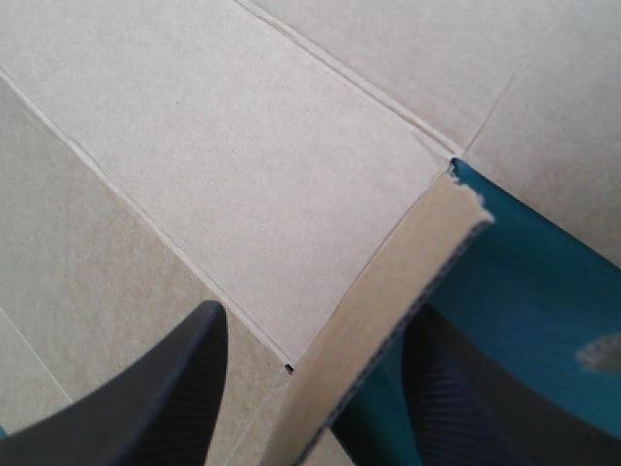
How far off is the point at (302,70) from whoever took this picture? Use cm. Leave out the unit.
19

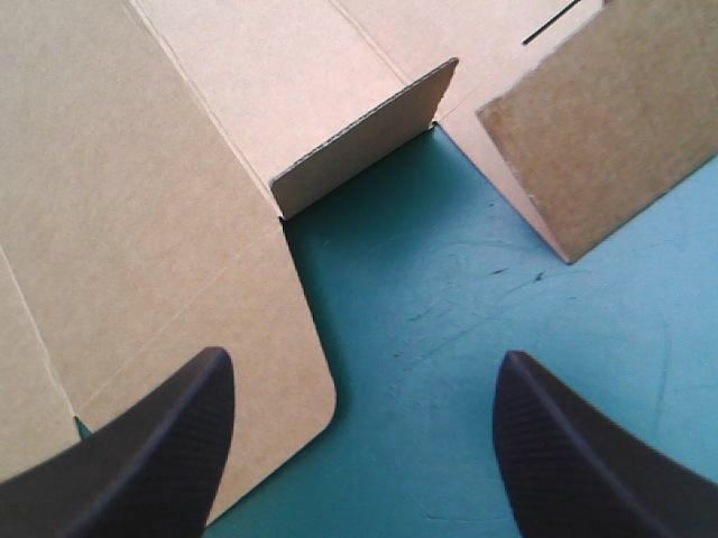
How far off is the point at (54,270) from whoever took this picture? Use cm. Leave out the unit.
35

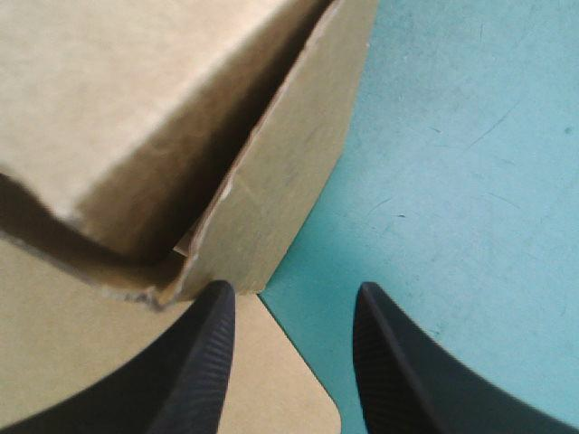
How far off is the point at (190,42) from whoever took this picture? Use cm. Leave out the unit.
8

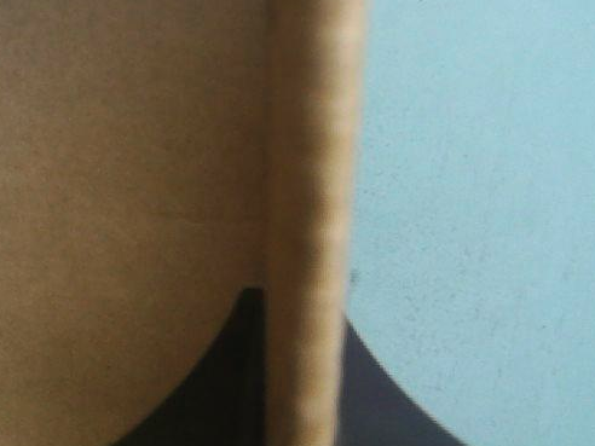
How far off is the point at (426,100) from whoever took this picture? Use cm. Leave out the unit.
42

